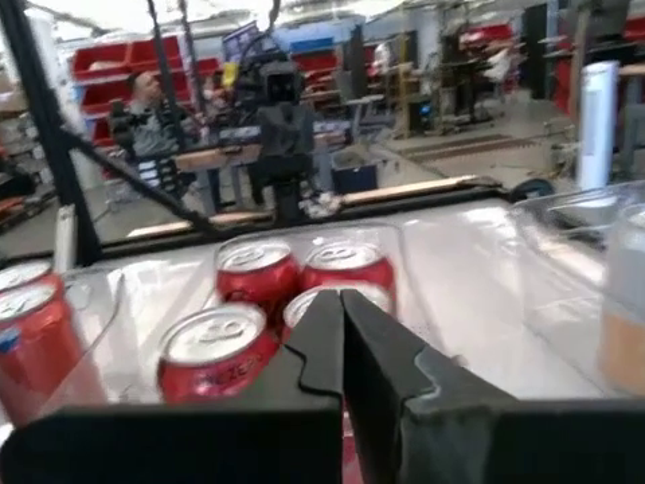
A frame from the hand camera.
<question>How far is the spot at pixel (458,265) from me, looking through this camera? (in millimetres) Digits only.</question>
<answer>537</answer>
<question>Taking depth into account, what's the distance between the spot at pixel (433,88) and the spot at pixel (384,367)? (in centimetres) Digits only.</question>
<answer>505.1</answer>
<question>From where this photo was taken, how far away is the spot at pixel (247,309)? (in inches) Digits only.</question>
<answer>9.2</answer>
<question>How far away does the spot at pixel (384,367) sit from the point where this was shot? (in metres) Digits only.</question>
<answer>0.068</answer>
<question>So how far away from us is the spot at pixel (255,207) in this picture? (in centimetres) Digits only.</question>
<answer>78.9</answer>
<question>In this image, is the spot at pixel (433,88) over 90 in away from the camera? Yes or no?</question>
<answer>yes</answer>
